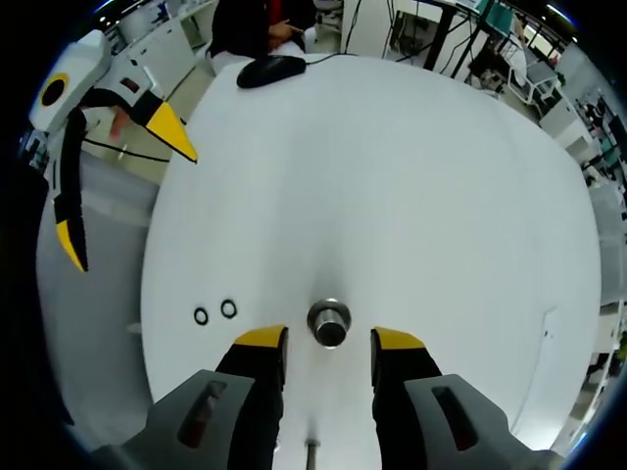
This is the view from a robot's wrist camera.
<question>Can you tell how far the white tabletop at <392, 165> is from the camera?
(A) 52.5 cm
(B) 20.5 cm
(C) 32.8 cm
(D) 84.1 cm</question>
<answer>B</answer>
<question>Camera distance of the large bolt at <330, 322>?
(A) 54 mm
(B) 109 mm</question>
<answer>B</answer>
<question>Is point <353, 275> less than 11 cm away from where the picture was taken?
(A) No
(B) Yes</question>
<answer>A</answer>
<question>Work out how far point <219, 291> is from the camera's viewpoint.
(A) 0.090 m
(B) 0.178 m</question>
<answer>B</answer>
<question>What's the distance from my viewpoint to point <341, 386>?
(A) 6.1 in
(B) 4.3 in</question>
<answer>A</answer>
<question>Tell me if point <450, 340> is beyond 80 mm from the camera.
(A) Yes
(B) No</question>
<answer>A</answer>
